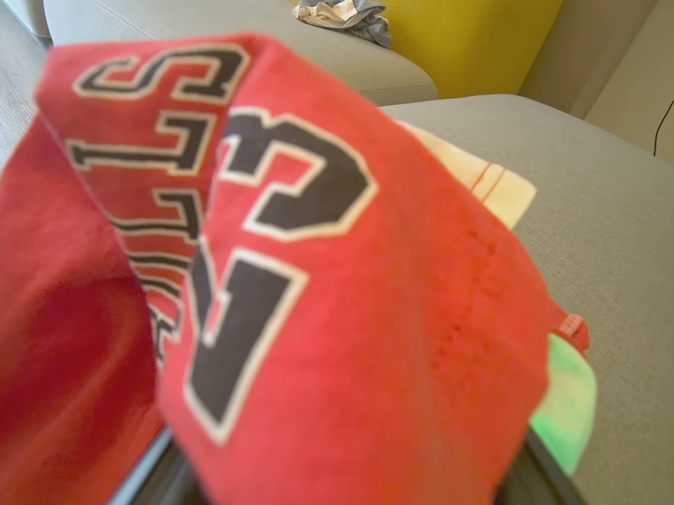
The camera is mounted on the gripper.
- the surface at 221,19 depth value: 74 cm
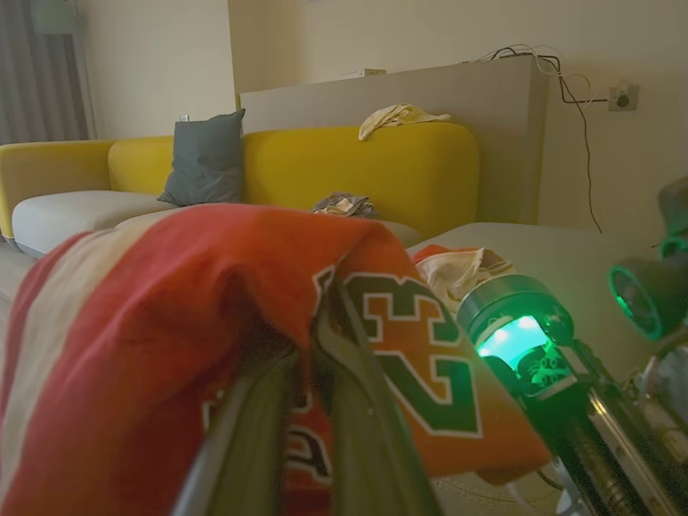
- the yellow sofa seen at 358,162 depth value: 151 cm
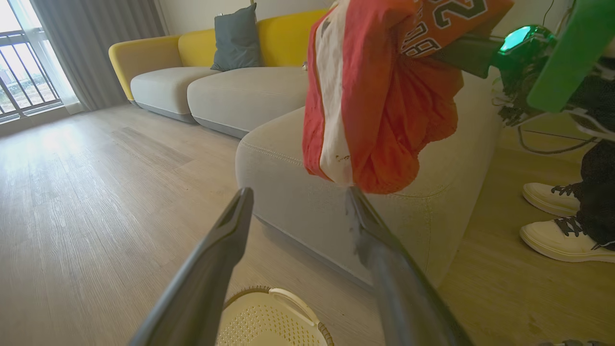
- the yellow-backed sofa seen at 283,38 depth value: 152 cm
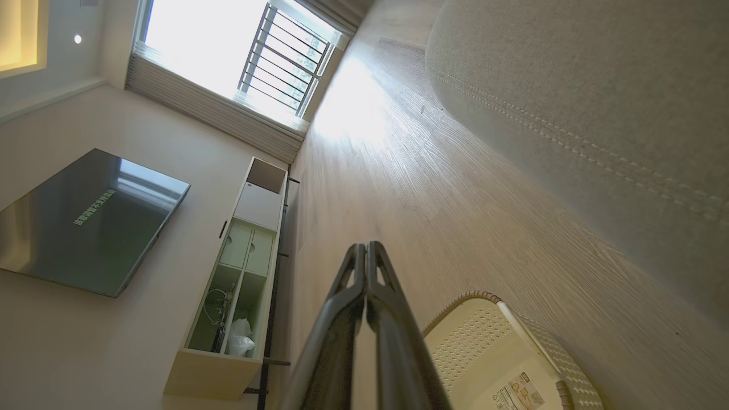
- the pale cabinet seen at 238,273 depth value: 155 cm
